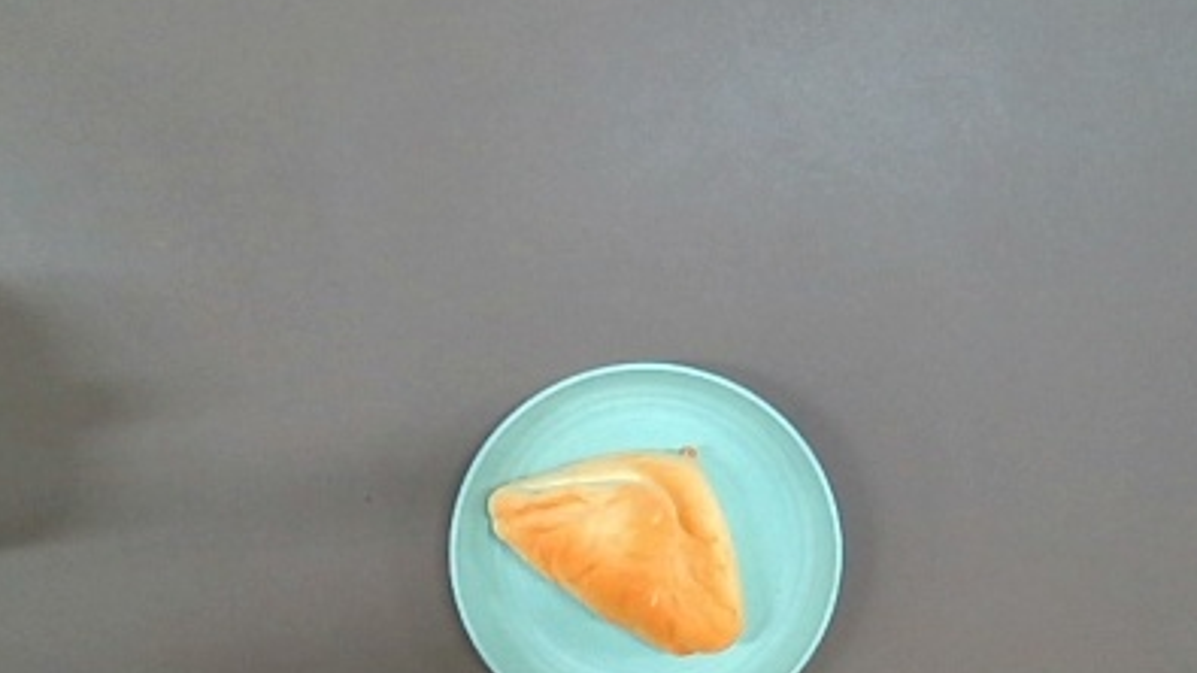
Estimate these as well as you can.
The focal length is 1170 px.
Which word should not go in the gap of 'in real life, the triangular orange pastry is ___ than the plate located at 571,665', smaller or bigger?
Bigger.
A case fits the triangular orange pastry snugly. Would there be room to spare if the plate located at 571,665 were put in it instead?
No.
